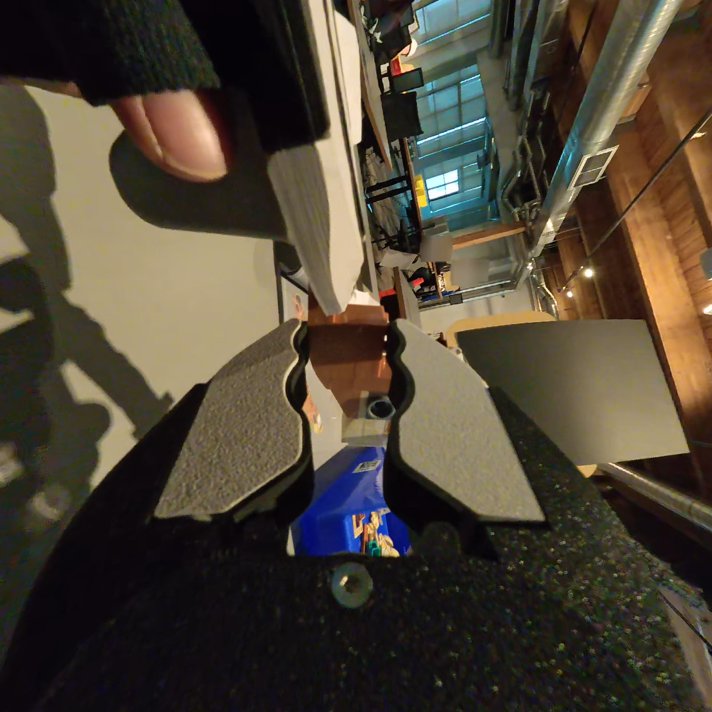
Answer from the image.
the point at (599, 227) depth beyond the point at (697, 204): 1.90 m
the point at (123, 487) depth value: 0.07 m
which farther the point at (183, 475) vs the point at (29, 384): the point at (29, 384)
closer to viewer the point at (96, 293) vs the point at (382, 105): the point at (96, 293)
